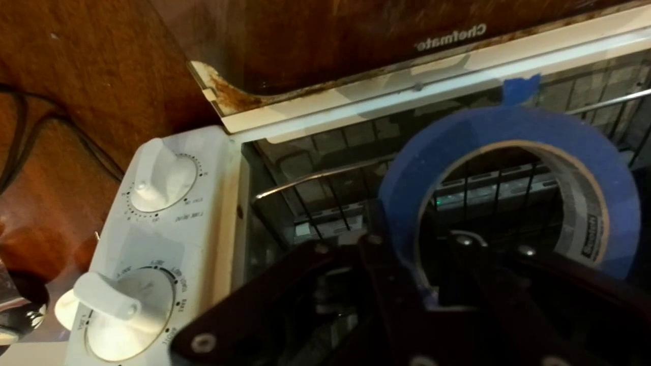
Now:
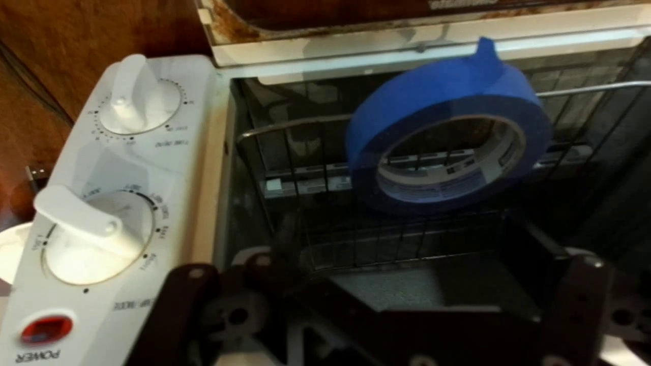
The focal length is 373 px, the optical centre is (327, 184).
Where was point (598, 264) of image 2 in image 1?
on the gripper
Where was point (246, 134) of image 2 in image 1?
[259, 196]
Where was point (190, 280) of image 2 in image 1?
on the gripper
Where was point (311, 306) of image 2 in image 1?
on the gripper
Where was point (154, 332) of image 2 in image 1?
on the gripper
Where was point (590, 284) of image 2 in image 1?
on the gripper
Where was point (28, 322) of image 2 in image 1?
out of view
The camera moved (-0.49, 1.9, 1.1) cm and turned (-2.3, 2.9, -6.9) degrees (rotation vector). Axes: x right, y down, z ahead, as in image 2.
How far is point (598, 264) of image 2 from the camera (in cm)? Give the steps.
In image 1: it moves with the camera, so can't triangulate
Depth ~ 11.3 cm
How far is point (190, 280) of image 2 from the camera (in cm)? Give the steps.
In image 1: it moves with the camera, so can't triangulate
Depth ~ 10.3 cm
